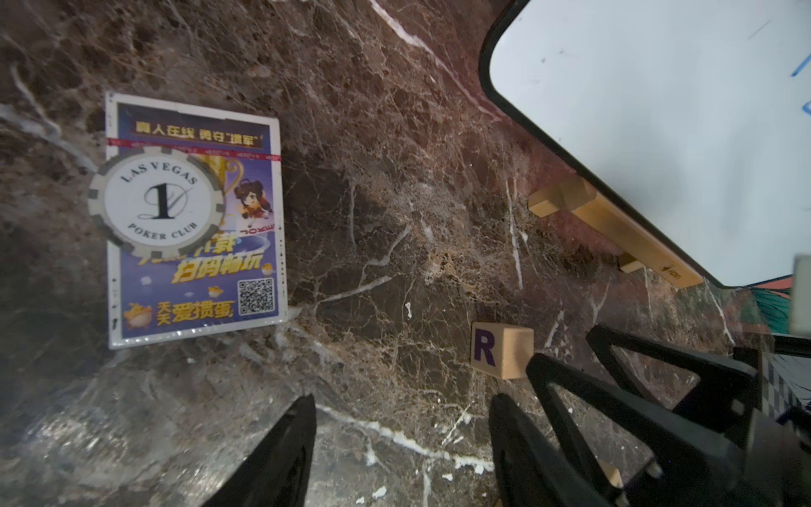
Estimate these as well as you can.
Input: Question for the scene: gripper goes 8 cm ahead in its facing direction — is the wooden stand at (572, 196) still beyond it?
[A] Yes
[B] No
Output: A
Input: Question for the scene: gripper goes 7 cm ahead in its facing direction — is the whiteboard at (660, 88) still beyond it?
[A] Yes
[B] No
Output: A
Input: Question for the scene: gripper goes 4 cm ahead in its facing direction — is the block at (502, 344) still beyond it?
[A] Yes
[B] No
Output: A
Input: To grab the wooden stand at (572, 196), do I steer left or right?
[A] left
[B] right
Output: B
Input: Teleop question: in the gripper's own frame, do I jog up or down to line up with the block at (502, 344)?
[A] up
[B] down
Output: B
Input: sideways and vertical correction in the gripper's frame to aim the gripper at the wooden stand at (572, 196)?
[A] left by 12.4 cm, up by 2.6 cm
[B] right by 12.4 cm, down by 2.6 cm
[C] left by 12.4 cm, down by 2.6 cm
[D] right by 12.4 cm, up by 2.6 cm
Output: D
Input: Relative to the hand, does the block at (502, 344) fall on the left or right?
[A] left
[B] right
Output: B
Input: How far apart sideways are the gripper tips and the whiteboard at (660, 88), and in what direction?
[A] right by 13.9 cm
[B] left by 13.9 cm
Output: A
